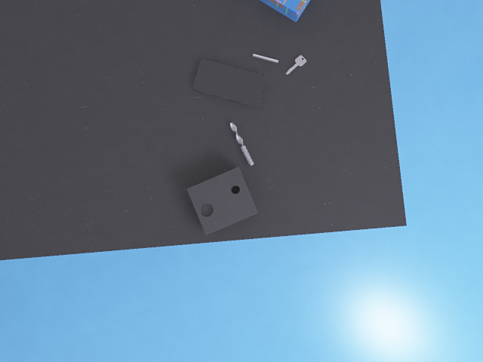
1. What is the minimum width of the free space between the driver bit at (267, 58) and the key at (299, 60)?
27 millimeters
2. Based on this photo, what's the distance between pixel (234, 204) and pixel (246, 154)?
113 millimeters
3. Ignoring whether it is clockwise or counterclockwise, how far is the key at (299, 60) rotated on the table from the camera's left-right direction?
42°
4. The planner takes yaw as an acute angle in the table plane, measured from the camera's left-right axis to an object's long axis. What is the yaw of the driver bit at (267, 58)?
16°
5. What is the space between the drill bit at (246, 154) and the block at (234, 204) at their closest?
22 millimeters
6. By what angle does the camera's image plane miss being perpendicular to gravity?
4°
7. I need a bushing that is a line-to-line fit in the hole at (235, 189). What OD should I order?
17 millimeters
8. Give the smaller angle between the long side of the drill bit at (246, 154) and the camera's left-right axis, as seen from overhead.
65°
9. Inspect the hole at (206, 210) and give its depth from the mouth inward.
7 millimeters
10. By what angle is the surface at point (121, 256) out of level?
0°
